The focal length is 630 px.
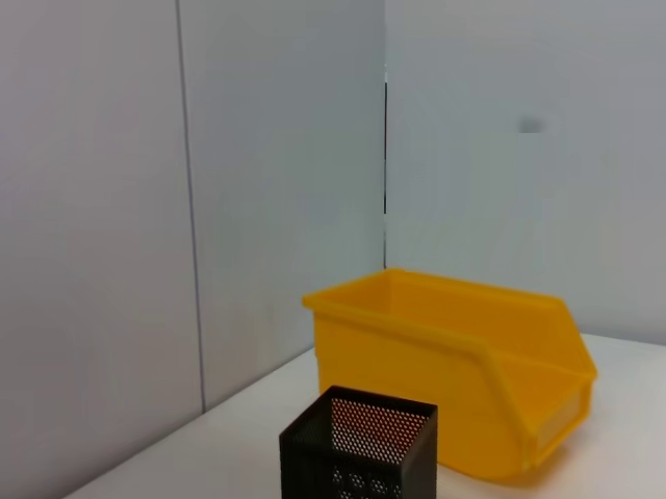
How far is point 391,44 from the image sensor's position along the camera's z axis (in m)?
0.87

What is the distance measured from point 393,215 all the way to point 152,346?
476 mm

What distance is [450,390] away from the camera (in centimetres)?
48.9

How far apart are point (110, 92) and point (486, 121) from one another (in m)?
0.52

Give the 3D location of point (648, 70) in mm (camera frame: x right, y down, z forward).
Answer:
(372, -211, 738)

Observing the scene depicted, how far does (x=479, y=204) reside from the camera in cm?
86.6

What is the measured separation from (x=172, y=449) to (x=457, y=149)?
54.0 cm

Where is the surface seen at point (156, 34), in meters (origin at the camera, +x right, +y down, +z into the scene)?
(-0.134, -0.173, 0.508)

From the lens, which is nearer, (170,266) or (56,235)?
(56,235)

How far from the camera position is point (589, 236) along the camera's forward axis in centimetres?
81.0

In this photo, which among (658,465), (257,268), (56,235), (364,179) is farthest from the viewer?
(364,179)

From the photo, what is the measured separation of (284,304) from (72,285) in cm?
28.5

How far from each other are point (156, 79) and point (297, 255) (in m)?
0.28

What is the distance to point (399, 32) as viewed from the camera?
861 mm

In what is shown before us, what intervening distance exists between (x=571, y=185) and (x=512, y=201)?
75mm

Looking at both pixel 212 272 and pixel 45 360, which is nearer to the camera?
pixel 45 360

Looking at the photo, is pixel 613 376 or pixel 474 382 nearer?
pixel 474 382

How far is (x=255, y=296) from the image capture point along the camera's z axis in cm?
66.5

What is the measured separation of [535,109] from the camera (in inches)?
31.70

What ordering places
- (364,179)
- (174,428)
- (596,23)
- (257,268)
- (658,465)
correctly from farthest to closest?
(364,179) → (596,23) → (257,268) → (174,428) → (658,465)

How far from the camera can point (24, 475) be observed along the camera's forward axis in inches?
17.93

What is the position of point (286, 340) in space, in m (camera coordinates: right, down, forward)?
(-0.045, 0.101, 0.728)

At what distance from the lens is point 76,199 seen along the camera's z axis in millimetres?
462
